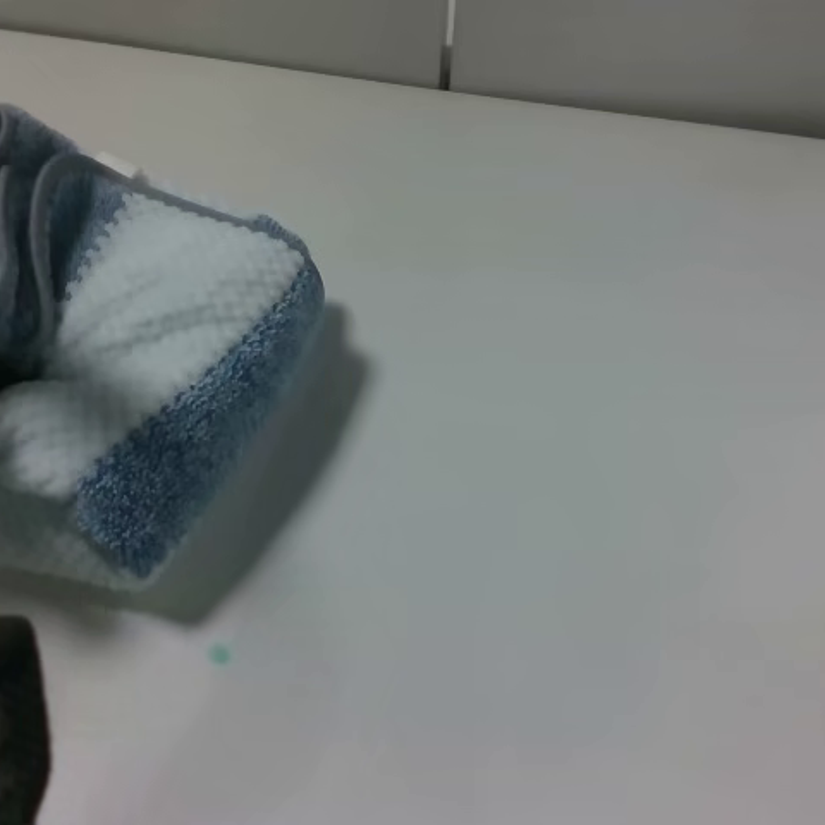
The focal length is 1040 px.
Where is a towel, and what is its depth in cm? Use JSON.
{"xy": [160, 313], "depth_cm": 42.9}
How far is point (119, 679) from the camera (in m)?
0.40
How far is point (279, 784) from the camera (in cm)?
37.1
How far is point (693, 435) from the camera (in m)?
0.49
